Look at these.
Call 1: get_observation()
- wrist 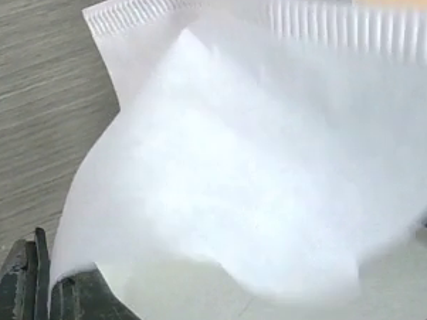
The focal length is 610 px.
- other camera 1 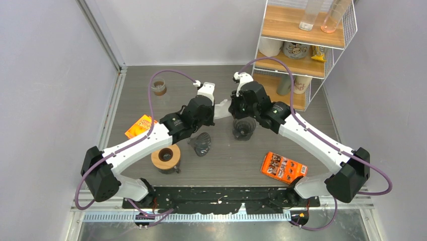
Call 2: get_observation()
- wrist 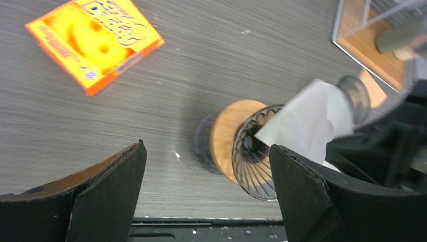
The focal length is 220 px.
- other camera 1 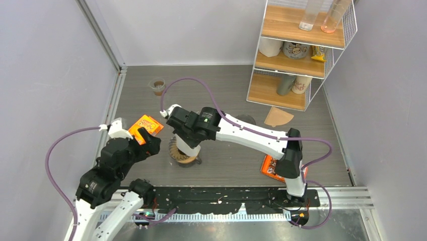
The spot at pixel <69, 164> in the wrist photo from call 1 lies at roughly 342 millimetres from the camera.
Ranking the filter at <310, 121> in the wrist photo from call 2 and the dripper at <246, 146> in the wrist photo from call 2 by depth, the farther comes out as the dripper.
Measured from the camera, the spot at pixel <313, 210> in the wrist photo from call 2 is 87 millimetres away.
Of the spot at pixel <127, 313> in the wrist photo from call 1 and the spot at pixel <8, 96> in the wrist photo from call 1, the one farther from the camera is the spot at pixel <8, 96> in the wrist photo from call 1.
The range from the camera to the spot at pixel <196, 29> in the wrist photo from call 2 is 411 millimetres.
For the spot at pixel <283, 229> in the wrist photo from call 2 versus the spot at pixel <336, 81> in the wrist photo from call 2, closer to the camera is the spot at pixel <283, 229> in the wrist photo from call 2.
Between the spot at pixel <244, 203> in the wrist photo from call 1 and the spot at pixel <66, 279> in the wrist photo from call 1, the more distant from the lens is the spot at pixel <244, 203> in the wrist photo from call 1.
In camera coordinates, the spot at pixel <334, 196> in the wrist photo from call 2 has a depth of 73 millimetres.
